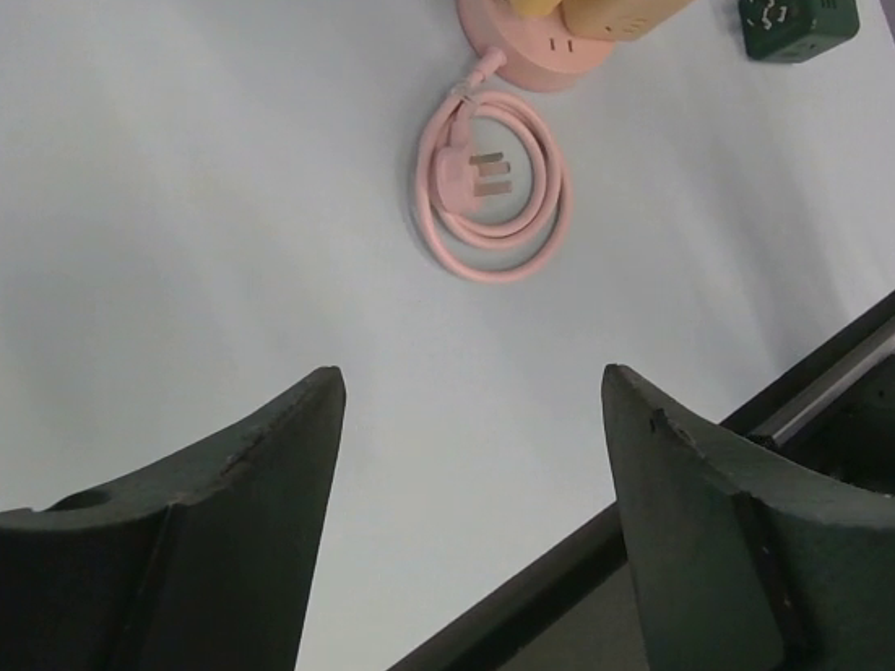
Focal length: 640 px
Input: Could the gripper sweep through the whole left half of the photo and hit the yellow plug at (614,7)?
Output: No
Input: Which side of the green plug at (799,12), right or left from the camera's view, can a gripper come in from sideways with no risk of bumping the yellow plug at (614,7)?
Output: Right
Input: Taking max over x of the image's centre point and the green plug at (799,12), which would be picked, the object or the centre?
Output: The object
